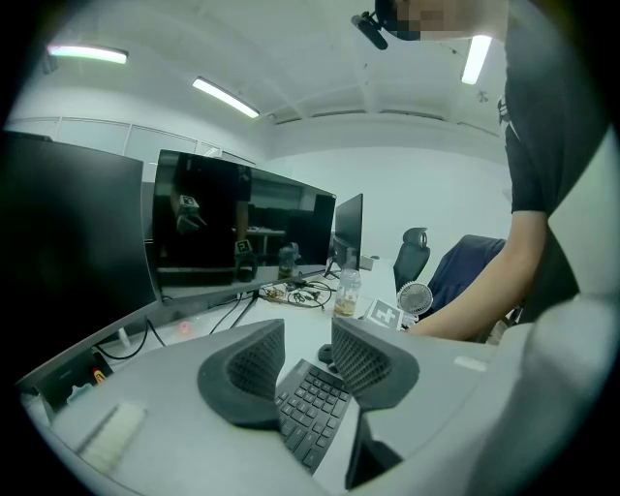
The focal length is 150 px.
distant one of the point at (402, 216), the point at (297, 113):
point at (297, 113)
3D dist the point at (402, 216) to the point at (297, 113) (feet):
10
camera-to-point at (313, 145) distance (feet):
9
the point at (336, 174) camera range (feet):
9
farther from viewpoint the point at (264, 125) vs the point at (364, 234):
point at (264, 125)
